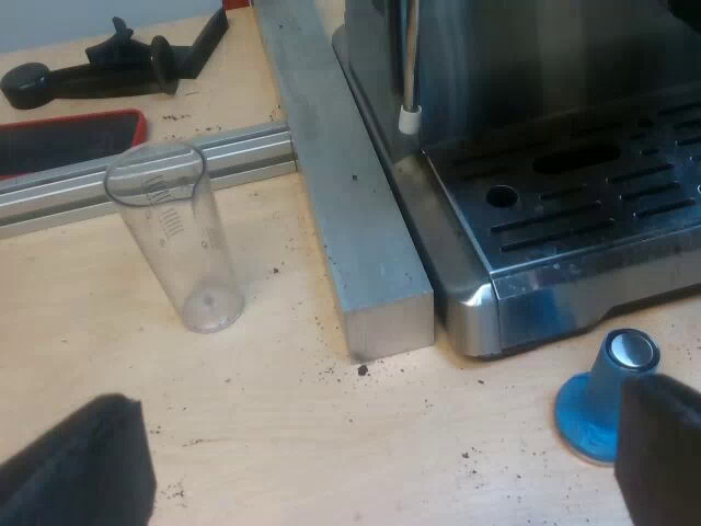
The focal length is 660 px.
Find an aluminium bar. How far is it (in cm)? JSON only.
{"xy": [351, 197], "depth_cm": 41.3}
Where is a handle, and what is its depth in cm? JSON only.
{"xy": [110, 64], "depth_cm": 58.5}
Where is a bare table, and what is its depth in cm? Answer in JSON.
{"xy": [274, 438], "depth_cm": 36.3}
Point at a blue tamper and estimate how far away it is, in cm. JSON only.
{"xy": [600, 406], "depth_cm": 32.5}
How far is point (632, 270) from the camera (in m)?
0.357
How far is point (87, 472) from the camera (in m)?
0.097
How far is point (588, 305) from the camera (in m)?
0.366
